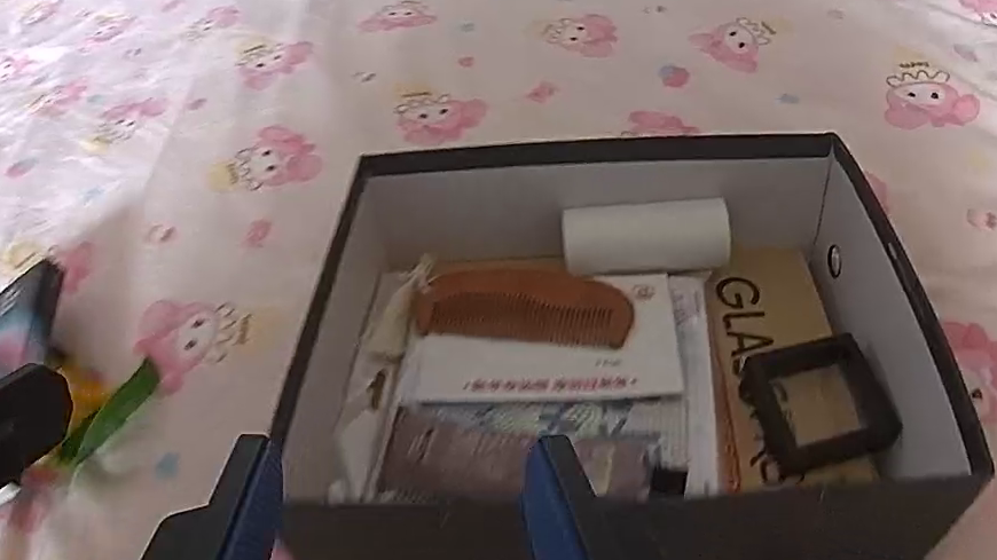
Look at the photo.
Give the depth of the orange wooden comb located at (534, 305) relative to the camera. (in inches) Roughly 15.4in from the viewpoint.
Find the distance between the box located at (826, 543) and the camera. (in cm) It's about 22.9cm away.
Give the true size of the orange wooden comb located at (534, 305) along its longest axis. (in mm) 123mm.
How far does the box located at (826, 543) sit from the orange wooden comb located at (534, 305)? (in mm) That's roughly 207mm.
